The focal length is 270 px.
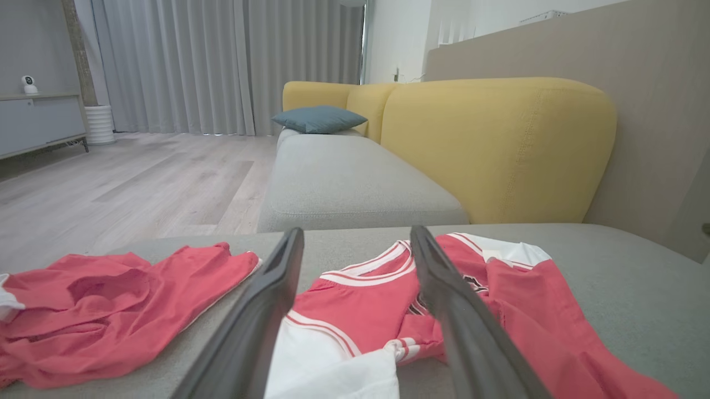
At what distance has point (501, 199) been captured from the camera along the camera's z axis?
27.62 inches

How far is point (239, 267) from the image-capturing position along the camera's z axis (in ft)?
1.110

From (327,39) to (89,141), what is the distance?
2.769 meters

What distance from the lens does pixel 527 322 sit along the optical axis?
0.706 feet

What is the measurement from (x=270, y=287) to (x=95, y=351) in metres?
0.269

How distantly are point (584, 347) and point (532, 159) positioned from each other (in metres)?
0.509

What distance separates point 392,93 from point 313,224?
46.18 inches

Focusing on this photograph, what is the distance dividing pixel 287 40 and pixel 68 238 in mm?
3089

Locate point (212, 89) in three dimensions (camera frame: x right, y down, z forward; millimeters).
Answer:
(-1734, -1494, 3245)

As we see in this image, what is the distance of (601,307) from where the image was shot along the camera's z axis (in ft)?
1.056

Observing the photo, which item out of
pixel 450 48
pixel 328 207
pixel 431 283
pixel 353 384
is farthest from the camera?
pixel 450 48

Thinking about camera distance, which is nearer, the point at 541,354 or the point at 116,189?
the point at 541,354

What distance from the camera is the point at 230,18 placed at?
3.007 metres

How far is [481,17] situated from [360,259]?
189.0 cm

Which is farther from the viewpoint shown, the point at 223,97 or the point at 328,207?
the point at 223,97

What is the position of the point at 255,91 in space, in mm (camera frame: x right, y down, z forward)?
(-1248, -1516, 3377)

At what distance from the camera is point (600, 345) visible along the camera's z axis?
248 millimetres

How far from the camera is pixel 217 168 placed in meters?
2.061

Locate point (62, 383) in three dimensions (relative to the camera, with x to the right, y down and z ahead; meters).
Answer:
(-0.239, 0.140, 0.204)

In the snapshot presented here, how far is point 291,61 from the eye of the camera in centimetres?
331.5

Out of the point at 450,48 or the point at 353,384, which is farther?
the point at 450,48

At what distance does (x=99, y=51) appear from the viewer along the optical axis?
9.345ft

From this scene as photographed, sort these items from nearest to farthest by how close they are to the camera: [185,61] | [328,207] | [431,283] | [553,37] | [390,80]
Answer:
[431,283] → [328,207] → [553,37] → [390,80] → [185,61]
